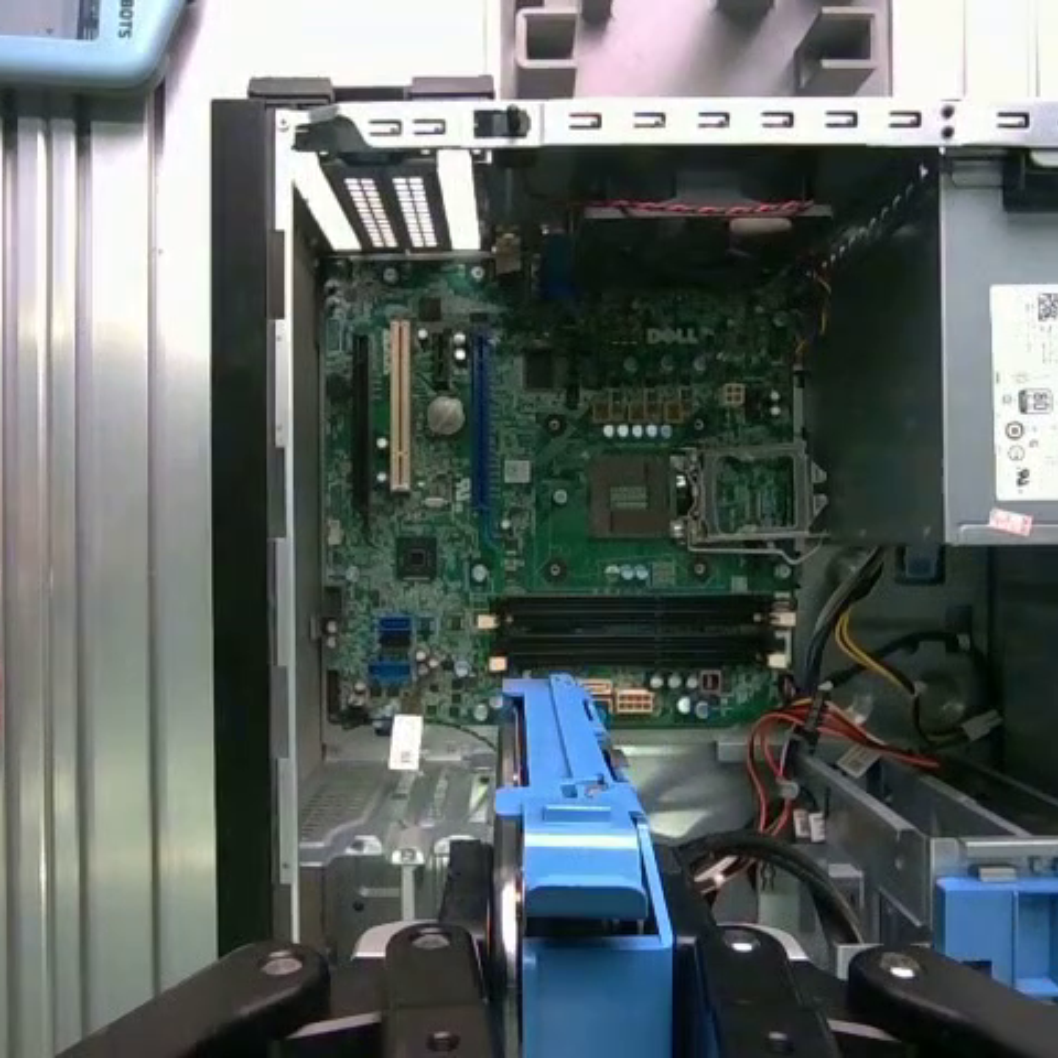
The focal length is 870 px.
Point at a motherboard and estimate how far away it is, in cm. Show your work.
Pixel: (569, 479)
Edge pixels: (325, 494), (812, 494)
Size in the image = 812 - 325 = 487 px
Physical size ~ 24.7 cm
Distance from the camera = focal length * physical size / size in the image = 870 * 24.7 / 487 = 44.1 cm
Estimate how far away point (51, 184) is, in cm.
47.0
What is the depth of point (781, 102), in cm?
29.6
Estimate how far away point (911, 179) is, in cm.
32.9
